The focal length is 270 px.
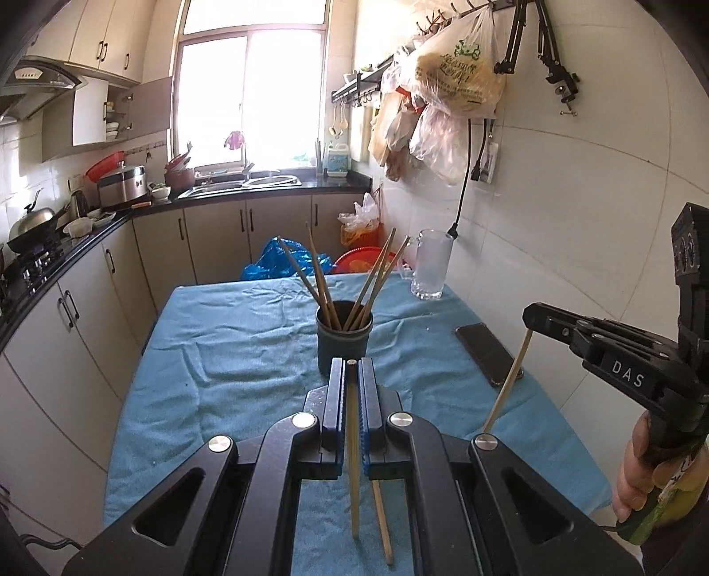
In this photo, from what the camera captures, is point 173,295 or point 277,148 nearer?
point 173,295

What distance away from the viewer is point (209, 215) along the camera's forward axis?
131.9 centimetres

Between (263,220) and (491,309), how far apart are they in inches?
48.72

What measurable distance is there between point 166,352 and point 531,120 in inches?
36.59

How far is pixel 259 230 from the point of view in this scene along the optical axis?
1.454 metres

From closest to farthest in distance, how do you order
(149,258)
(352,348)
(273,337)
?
(352,348) → (273,337) → (149,258)

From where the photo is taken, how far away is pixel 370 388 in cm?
9.5

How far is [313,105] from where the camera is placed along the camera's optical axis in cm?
167.2

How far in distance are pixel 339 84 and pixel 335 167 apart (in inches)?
26.45

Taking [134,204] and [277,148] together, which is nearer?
[134,204]

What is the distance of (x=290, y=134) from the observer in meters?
1.745

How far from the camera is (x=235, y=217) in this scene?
1374 millimetres

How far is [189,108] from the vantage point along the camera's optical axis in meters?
1.397

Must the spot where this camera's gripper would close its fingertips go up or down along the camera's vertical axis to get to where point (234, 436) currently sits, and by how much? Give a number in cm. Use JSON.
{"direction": "down", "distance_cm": 15.4}

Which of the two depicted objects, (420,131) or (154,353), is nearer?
(154,353)

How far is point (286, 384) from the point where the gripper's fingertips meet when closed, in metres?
0.303

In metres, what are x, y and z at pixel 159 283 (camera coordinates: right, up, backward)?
(-1.229, 0.075, -1.416)

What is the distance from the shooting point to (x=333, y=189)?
1456mm

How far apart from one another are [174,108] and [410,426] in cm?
231.4

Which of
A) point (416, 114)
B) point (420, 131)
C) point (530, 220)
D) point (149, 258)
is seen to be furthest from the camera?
point (149, 258)

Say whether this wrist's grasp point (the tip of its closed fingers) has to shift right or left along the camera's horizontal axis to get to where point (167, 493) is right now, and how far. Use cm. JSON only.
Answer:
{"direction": "left", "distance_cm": 4.7}

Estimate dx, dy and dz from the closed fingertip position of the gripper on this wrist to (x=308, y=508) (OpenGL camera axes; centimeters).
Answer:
(-5.0, -20.6, -10.5)

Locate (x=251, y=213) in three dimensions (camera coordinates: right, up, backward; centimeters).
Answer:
(-56.1, 45.6, -139.3)

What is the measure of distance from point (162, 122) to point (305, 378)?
6.843 ft

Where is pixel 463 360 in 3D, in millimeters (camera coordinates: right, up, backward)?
(206, -121, -468)

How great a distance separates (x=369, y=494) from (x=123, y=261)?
1.560 m

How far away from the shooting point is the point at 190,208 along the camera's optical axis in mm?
1261
